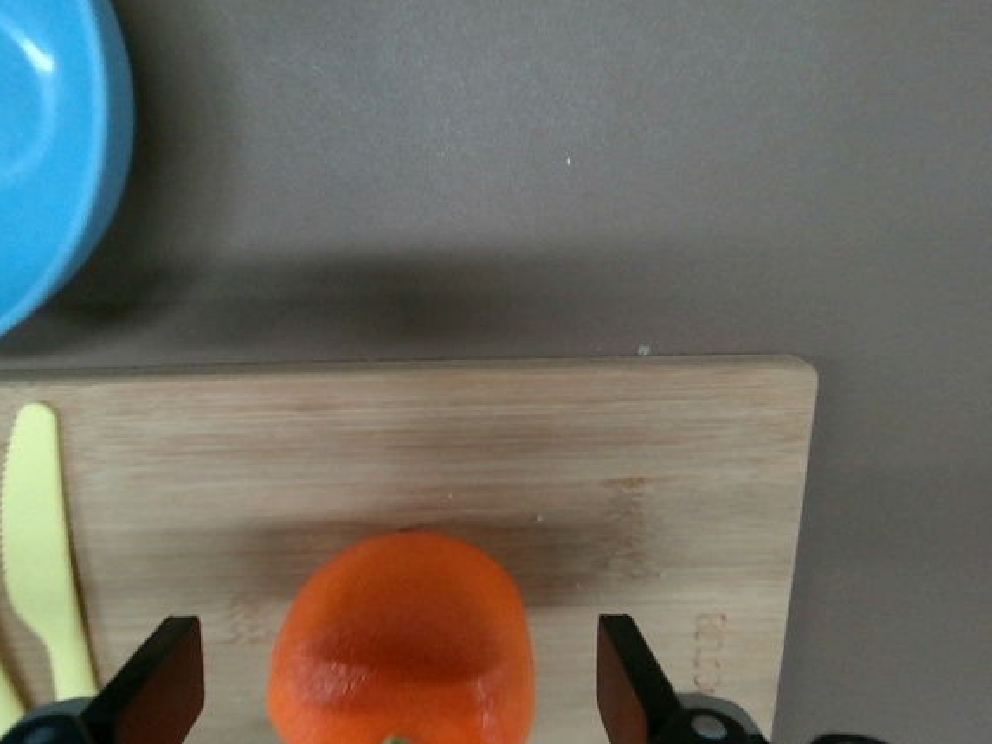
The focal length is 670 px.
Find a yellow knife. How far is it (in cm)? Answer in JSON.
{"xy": [45, 542], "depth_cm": 20.6}
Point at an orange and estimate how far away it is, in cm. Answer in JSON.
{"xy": [400, 653], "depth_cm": 16.6}
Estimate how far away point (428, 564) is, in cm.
18.3
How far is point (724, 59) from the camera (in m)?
0.188
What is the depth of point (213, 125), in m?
0.190
